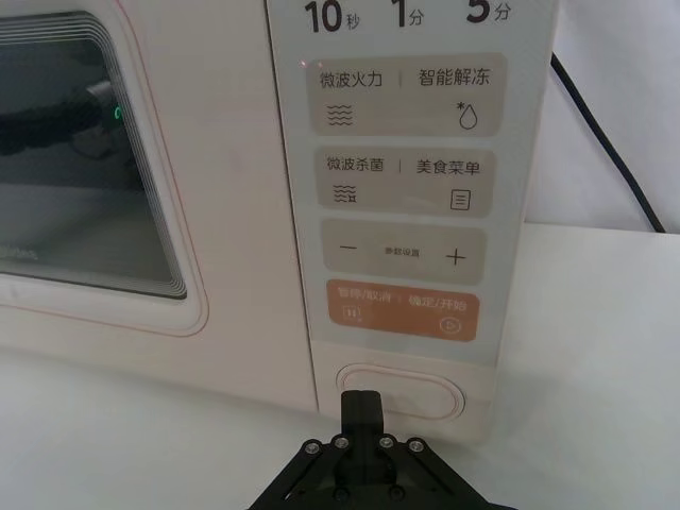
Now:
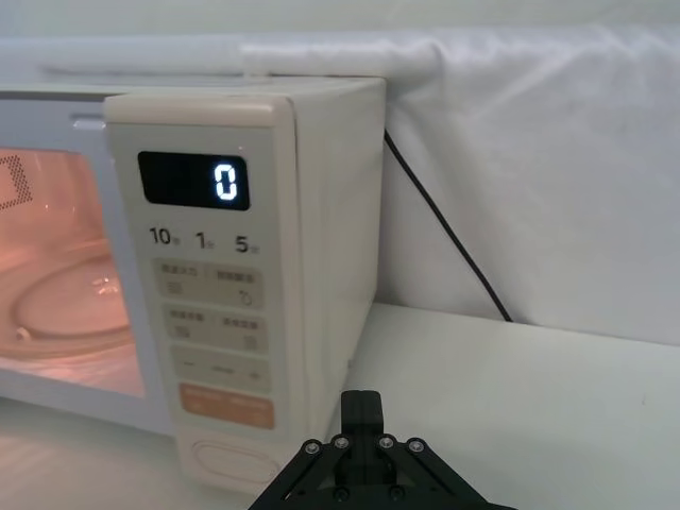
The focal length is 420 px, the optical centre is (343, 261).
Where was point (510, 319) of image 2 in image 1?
[662, 229]
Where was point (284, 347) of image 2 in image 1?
[520, 202]
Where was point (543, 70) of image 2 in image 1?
out of view
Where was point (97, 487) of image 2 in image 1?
[207, 428]
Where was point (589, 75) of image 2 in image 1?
out of view
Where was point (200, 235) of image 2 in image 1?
[398, 2]
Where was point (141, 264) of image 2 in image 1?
[286, 79]
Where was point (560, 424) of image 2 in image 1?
out of view
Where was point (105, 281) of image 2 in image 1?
hidden
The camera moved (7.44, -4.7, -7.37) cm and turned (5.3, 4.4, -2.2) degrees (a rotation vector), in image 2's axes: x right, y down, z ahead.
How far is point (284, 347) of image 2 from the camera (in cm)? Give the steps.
Match in image 1: (520, 202)
Lens distortion: small
Without the rotation = (520, 202) rotated by (-5.3, -4.4, 2.2) degrees = (483, 248)
Disparity in x = 483 - 284 = 199 px
Pixels from centre = 483 - 343 = 140 px
Depth = (focal length * move right - pixels from centre * move ahead) / disparity = (420 * 7.44 - 140 * (-7.37)) / 199 = (3124.8 - (-1031.8)) / 199 = 4156.6 / 199 = 20.9 cm
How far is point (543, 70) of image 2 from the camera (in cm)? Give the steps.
Match in image 1: out of view, so can't triangulate
Depth by eye ~ 36.0 cm
